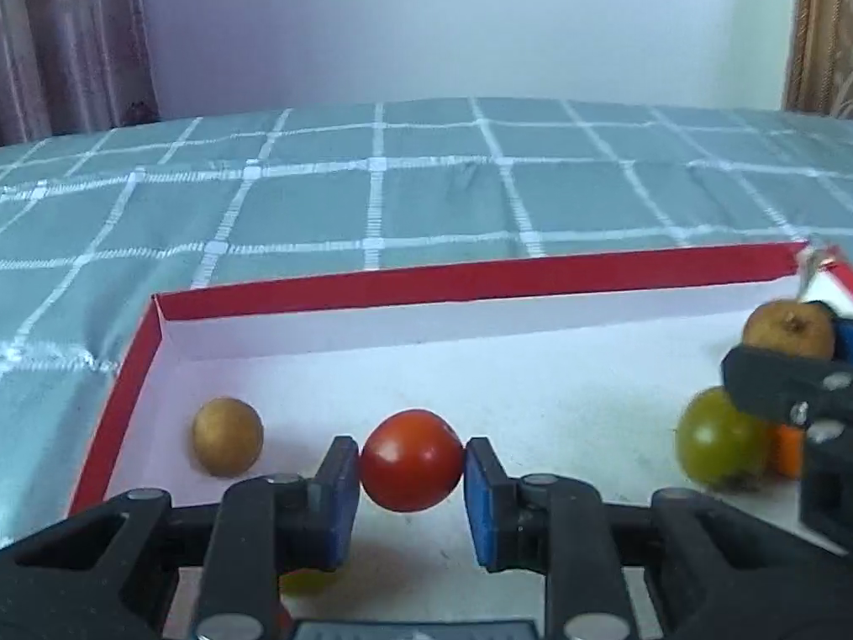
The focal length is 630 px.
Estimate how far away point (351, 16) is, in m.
1.065
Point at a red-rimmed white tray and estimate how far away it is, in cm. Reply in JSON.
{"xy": [574, 360], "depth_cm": 25.8}
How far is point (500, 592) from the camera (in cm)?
17.1
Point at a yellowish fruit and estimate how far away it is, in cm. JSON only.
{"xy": [229, 432], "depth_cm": 20.0}
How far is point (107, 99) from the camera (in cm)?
113.4
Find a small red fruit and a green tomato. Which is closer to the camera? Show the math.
Small red fruit: at (411, 455), depth ~ 14.2 cm
Green tomato: at (723, 443), depth ~ 18.4 cm
Compare the depths: 14.2 < 18.4
Answer: small red fruit
